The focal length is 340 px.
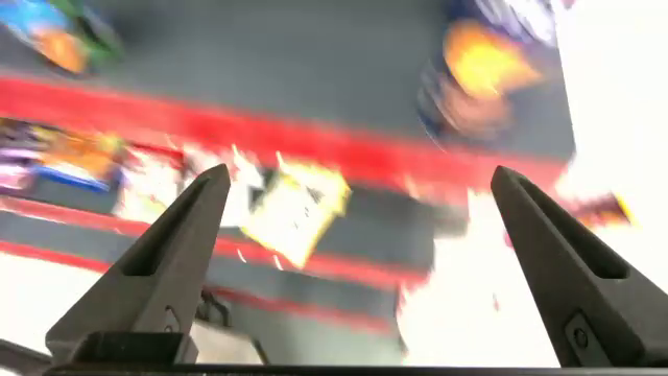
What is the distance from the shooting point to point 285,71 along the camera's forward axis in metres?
0.28

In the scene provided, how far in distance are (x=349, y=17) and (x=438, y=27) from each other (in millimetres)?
80

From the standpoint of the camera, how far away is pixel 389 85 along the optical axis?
27.3cm

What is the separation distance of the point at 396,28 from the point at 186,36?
18.0cm

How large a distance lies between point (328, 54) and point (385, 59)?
1.86 inches

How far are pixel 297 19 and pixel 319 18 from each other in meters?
0.02

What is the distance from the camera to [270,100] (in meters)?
0.27

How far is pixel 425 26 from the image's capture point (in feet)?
0.99

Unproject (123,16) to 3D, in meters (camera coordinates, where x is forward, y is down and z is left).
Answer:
(0.302, -0.153, 0.185)

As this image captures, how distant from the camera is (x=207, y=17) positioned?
301 millimetres

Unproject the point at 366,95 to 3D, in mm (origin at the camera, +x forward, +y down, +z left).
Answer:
(271, -73, -27)

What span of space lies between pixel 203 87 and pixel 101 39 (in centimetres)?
10.4

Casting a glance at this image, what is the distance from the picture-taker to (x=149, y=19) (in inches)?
11.82

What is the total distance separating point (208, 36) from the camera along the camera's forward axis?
0.29 metres

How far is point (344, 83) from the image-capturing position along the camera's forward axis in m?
0.27

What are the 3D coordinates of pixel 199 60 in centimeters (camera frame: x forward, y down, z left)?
(27.9, -10.5, 10.8)

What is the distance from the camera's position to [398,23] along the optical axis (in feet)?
0.99
